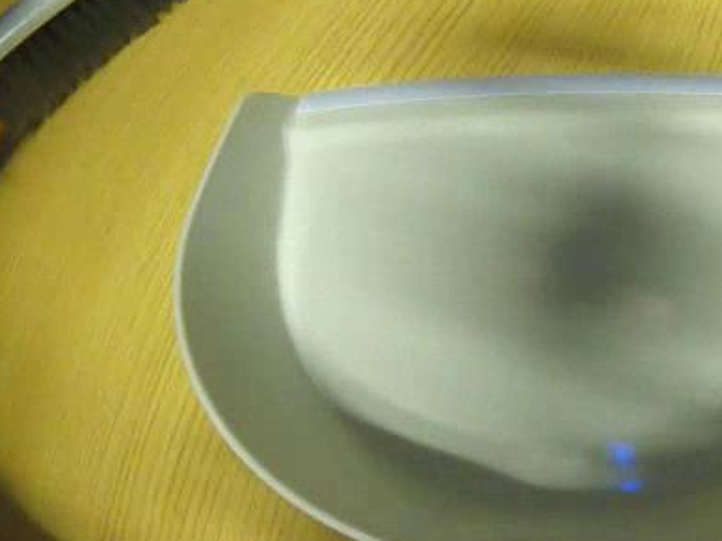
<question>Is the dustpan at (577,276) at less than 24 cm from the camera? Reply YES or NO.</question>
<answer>YES.</answer>
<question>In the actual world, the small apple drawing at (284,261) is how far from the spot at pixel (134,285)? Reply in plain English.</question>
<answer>This image doesn't seem to have a small apple drawing in it.</answer>
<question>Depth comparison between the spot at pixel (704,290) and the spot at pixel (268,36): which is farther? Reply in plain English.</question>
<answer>Looks like the spot at pixel (268,36).</answer>
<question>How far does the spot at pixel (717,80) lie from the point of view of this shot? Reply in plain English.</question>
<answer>Around 14.6 cm.</answer>
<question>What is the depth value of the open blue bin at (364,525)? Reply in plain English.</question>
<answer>I can't tell, because I don't see any open blue bin.</answer>
